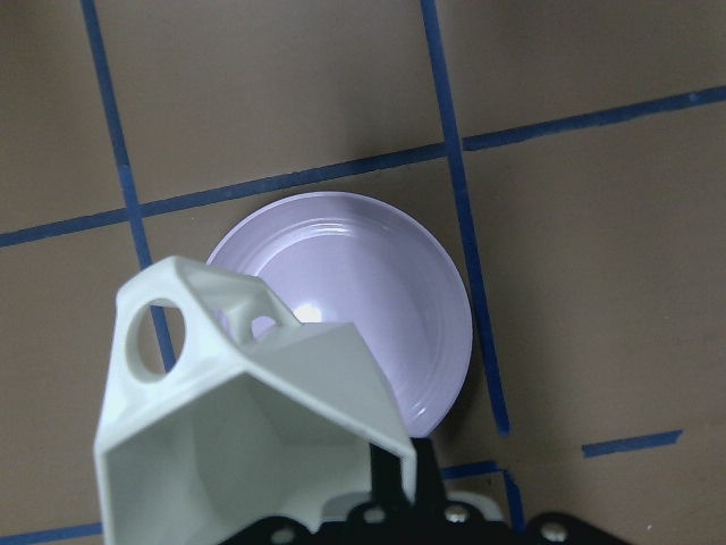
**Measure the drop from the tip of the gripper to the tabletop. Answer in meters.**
The tips are 0.236 m up.

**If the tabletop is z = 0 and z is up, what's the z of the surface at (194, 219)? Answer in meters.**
It's 0.000 m up.

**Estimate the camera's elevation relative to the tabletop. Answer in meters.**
It's 0.389 m up.

